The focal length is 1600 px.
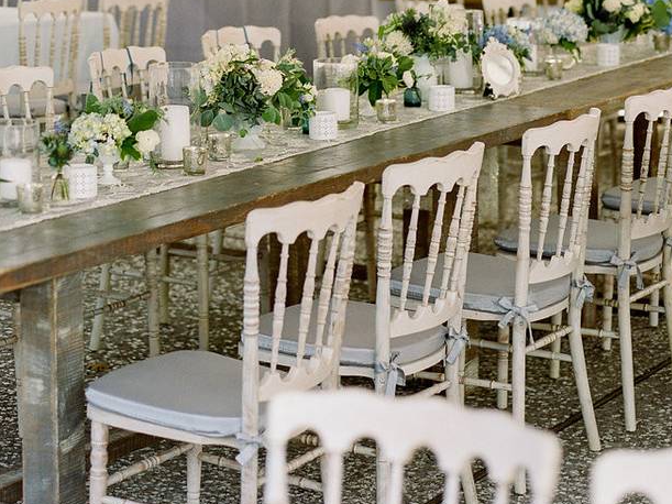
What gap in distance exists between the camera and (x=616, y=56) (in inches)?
234

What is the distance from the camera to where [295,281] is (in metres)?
4.59

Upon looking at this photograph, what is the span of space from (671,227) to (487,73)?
2.72ft

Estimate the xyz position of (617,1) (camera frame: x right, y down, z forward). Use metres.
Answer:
(1.07, -0.95, 6.07)

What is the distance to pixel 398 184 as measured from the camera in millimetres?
3166

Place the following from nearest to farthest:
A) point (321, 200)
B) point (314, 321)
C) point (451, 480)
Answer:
1. point (451, 480)
2. point (321, 200)
3. point (314, 321)

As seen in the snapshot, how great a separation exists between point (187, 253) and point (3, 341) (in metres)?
1.25

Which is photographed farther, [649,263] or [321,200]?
[649,263]

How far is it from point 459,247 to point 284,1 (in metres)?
6.22

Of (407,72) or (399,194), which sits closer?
(407,72)

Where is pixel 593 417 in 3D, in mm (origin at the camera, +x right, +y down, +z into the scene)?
(652, 419, 4063)

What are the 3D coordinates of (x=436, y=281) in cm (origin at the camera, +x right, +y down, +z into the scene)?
(25, 7, 394)

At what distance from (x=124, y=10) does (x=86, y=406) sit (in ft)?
15.2

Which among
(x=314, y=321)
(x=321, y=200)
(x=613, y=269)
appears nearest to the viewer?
(x=321, y=200)

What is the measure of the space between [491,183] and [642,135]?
4.94ft

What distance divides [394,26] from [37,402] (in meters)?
2.14

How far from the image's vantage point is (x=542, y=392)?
459cm

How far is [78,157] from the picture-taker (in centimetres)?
366

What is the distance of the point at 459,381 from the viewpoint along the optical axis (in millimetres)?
3676

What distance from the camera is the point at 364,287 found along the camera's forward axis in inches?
226

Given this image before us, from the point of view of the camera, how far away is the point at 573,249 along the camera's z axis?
397 centimetres

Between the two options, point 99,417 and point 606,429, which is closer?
point 99,417

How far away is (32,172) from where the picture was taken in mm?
3466
